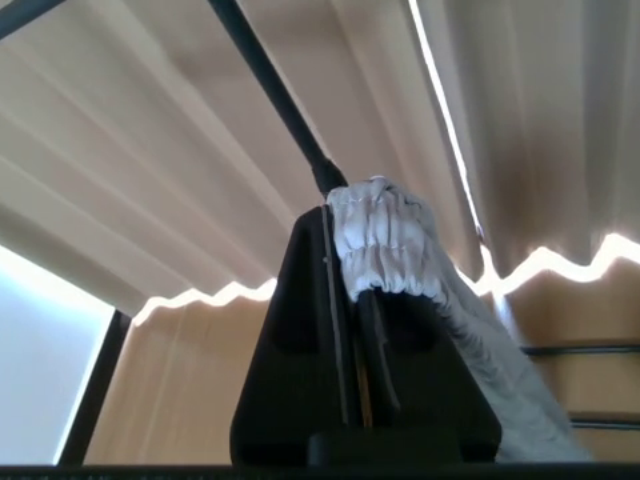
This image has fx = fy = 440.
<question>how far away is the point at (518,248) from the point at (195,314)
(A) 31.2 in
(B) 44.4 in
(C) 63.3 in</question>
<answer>B</answer>
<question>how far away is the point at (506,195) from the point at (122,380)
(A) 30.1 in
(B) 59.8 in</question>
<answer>B</answer>
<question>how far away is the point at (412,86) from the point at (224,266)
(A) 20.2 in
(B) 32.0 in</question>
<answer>B</answer>
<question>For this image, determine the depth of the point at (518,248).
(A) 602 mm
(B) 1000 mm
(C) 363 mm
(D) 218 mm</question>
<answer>B</answer>
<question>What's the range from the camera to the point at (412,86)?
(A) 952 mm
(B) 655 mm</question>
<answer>B</answer>
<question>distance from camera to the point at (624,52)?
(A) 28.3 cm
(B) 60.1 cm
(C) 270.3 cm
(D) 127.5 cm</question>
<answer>B</answer>
